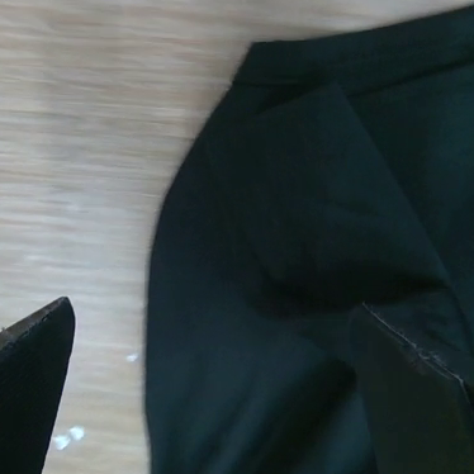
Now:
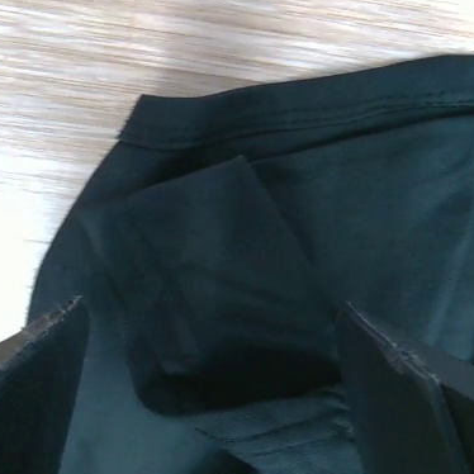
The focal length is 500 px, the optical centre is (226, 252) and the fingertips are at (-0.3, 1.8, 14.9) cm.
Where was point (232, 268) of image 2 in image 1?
[331, 185]
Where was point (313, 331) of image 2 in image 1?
[405, 245]
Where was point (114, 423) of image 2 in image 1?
[226, 334]
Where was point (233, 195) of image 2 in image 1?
[330, 122]
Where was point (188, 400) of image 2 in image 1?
[294, 310]
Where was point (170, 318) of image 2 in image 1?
[276, 233]
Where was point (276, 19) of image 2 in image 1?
out of view
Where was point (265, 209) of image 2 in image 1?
[358, 135]
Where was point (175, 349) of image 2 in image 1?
[282, 261]
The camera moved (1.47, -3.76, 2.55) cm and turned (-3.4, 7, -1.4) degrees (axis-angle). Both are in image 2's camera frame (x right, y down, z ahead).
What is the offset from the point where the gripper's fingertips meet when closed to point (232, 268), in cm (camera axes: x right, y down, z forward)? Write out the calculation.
In image 1: (331, 185)
Lens distortion: small
Without the rotation = (331, 185) rotated by (3.4, -7, 1.4) degrees = (271, 158)
Disparity in y = 158 - 268 = -110 px
Pixels from centre = 158 - 252 = -94 px
Depth = (focal length · move down - pixels from centre · move ahead) / disparity = (500 · (-3.76) - (-94) · 2.55) / (-110) = (-1880 - (-239.7)) / (-110) = -1640.3 / (-110) = 14.9 cm
Right of the camera = (x - centre x) · depth / focal length = (232 - 226) · 14.9 / 500 = 0.2 cm
Down from the camera = (y - centre y) · depth / focal length = (268 - 252) · 14.9 / 500 = 0.5 cm
From the fingertips = (right, down, depth) - fingertips = (0.2, 0.5, 14.9) - (-0.3, 1.8, 14.9) = (0.5, -1.3, 0.0) cm
If I closed now, would that point be between the fingertips? maybe
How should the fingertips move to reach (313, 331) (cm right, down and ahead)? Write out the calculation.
In image 1: (405, 245)
Lens distortion: small
Without the rotation = (405, 245) rotated by (3.4, -7, 1.4) degrees = (339, 220)
Disparity in y = 220 - 331 = -111 px
Pixels from centre = 220 - 252 = -32 px
Depth = (focal length · move down - pixels from centre · move ahead) / disparity = (500 · (-3.76) - (-32) · 2.55) / (-111) = (-1880 - (-81.6)) / (-111) = -1798.4 / (-111) = 16.2 cm
Right of the camera = (x - centre x) · depth / focal length = (313 - 226) · 16.2 / 500 = 2.8 cm
Down from the camera = (y - centre y) · depth / focal length = (331 - 252) · 16.2 / 500 = 2.6 cm
From the fingertips = (right, down, depth) - fingertips = (2.8, 2.6, 16.2) - (-0.3, 1.8, 14.9) = (3.1, 0.8, 1.3) cm
If I closed now, would that point be between the fingertips? maybe
